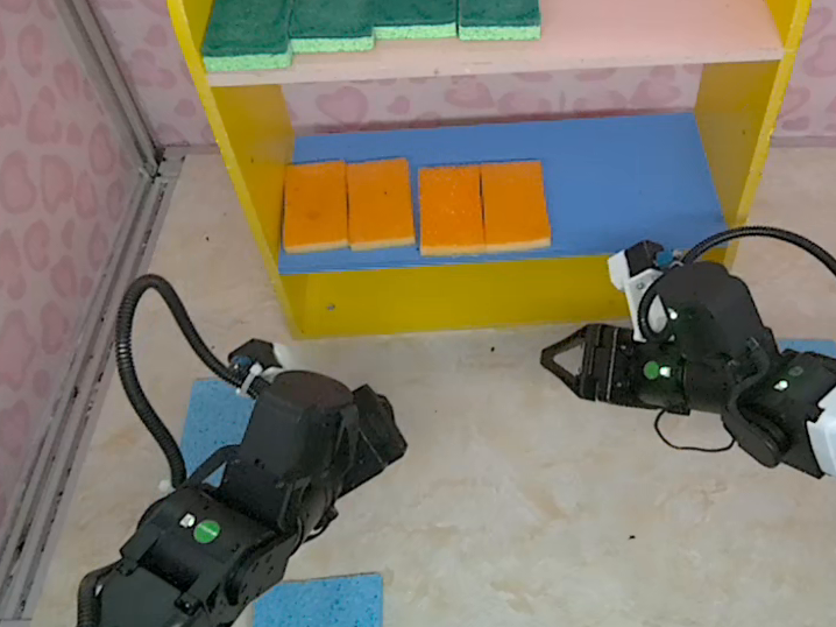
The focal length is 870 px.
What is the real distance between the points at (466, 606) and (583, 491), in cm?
16.5
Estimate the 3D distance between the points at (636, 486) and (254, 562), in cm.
48.1
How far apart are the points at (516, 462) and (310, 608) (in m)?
0.249
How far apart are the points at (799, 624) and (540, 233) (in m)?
0.455
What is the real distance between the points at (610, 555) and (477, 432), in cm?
19.1
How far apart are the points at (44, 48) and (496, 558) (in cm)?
77.8
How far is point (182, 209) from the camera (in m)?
1.185
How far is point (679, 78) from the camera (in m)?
1.184
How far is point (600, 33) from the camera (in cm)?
75.5
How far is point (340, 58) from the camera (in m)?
0.735
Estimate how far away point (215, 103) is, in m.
0.743
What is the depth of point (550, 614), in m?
0.836
